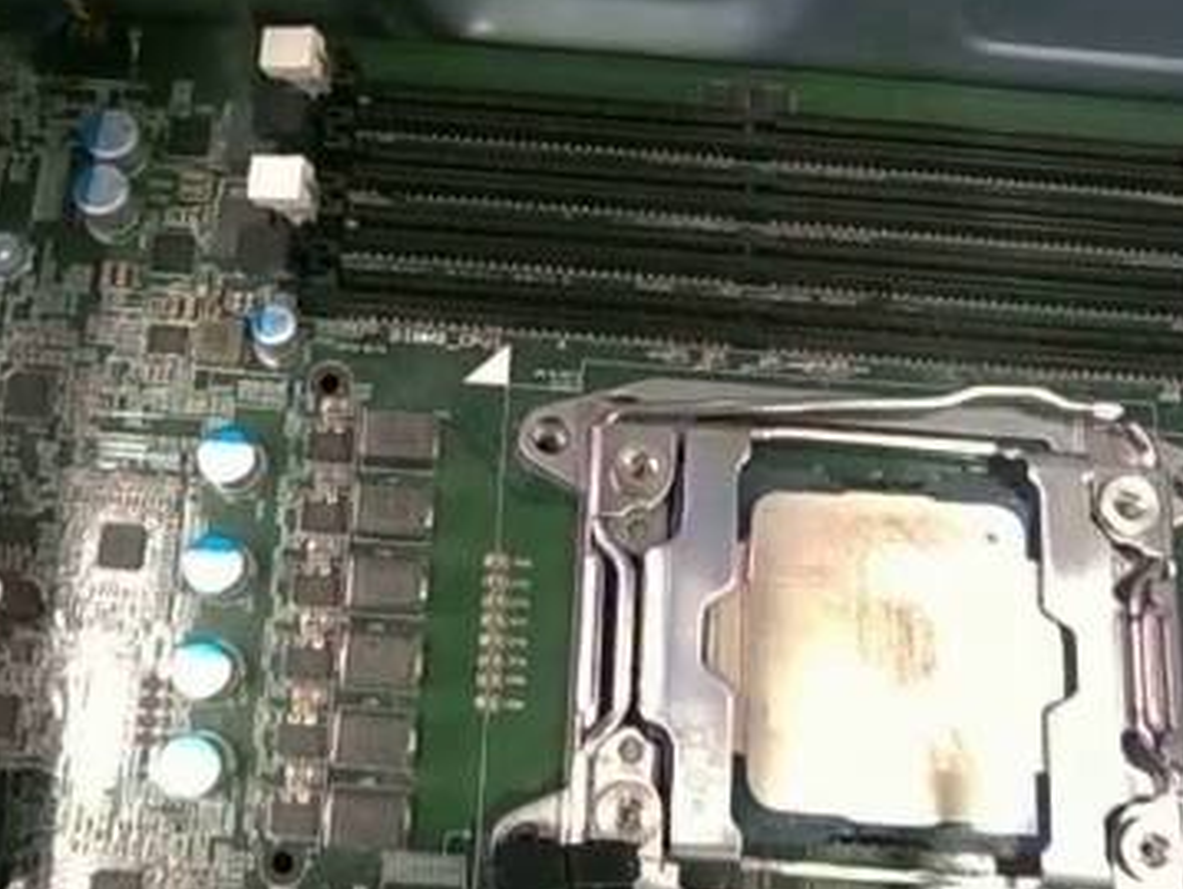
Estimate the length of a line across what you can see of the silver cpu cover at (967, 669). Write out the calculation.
Physical size ~ 8.3 cm
Edges: (577, 660), (1181, 675)
Size in the image = sqrt((1181 - 577)**2 + (675 - 660)**2) = 604 px
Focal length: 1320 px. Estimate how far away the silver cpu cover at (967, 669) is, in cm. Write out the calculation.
Depth = focal length * physical size / size in the image = 1320 * 8.3 / 604 = 18.1 cm
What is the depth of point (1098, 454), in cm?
18.8
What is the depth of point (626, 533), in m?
0.18
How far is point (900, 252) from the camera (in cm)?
19.6
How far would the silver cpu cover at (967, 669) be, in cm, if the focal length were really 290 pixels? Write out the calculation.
Depth = focal length * physical size / size in the image = 290 * 8.3 / 604 = 4.0 cm
